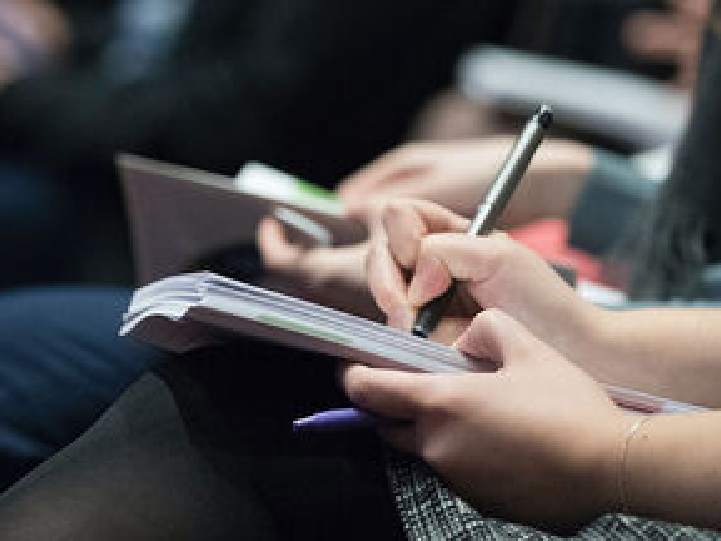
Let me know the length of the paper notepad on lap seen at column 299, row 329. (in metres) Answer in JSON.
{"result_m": 0.27}

